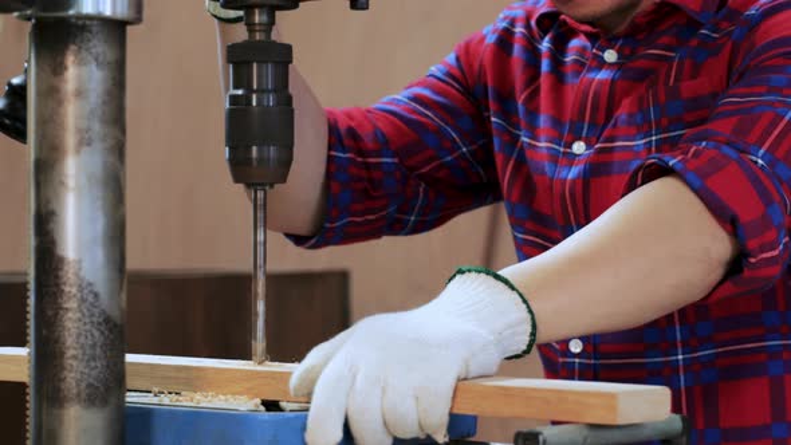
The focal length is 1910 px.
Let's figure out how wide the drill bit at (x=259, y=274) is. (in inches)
That'd be about 0.4 in.
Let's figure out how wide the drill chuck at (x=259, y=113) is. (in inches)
That'd be about 2.0 in.
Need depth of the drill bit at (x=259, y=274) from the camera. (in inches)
I'd estimate 58.2 in.
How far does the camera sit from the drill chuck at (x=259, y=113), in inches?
About 56.0 in from the camera.
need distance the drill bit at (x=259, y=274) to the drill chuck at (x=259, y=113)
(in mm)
Around 134 mm, point to point.
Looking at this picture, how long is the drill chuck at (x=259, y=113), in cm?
Roughly 10.7 cm.
